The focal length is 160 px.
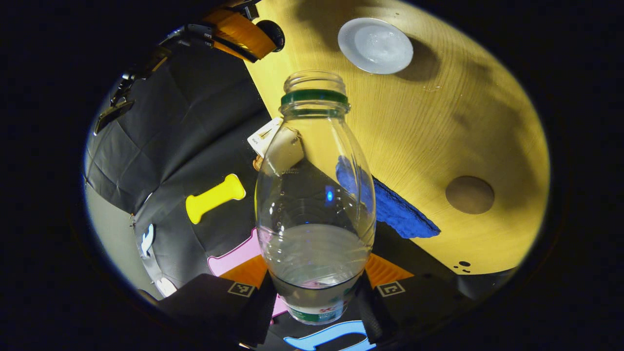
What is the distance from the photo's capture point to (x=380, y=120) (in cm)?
22.7

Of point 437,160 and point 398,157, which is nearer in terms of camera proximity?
point 437,160

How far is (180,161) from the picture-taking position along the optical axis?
0.489 m

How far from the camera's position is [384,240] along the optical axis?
41.1 centimetres

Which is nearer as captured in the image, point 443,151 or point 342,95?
point 342,95

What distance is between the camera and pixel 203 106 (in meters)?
0.515

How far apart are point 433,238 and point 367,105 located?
1.430 ft

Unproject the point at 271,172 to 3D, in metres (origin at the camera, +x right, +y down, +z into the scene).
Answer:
(-0.021, -0.003, 0.079)

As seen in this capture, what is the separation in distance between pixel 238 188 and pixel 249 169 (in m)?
0.099

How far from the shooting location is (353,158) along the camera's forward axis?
0.077 meters

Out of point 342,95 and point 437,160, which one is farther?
point 437,160

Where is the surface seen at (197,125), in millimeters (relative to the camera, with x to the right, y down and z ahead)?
(-500, -259, 511)

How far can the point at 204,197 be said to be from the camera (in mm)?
521

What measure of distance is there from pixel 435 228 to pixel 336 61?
47.2cm

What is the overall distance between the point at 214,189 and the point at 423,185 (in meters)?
0.674

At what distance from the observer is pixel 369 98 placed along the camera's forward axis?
0.669 ft

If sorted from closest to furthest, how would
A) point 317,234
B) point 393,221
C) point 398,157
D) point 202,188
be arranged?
point 317,234 < point 398,157 < point 393,221 < point 202,188

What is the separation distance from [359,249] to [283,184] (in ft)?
0.196

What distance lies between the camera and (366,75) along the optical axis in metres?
0.165

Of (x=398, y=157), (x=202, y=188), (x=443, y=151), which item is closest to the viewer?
(x=443, y=151)

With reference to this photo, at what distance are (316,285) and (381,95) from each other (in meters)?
0.253

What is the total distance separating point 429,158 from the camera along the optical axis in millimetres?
196

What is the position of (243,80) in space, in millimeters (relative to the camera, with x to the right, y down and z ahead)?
(-333, -534, 559)
